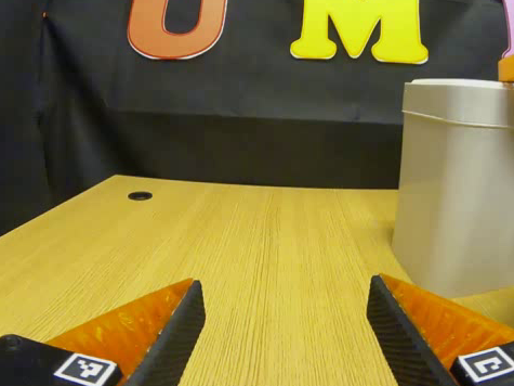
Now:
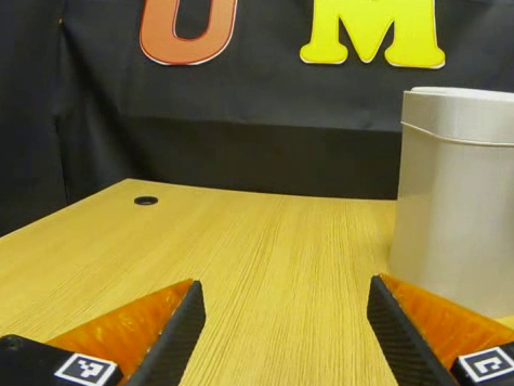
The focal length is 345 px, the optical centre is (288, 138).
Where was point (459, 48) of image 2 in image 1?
[441, 45]
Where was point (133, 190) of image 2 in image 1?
[125, 185]
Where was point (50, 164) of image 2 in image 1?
[33, 162]
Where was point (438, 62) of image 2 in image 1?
[422, 58]
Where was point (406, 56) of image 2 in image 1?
[392, 52]
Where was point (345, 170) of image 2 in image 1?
[334, 162]
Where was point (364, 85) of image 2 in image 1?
[352, 79]
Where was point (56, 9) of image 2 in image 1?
[41, 2]
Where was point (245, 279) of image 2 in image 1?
[260, 266]
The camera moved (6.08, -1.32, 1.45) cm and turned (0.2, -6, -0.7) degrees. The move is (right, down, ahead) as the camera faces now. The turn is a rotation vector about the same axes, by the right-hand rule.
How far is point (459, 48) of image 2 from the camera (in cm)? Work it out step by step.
In image 1: (441, 45)
Lens distortion: too large to triangulate
Estimated depth: about 69.5 cm
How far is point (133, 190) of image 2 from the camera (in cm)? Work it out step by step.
In image 1: (125, 185)
Lens distortion: too large to triangulate
Estimated depth: about 73.2 cm
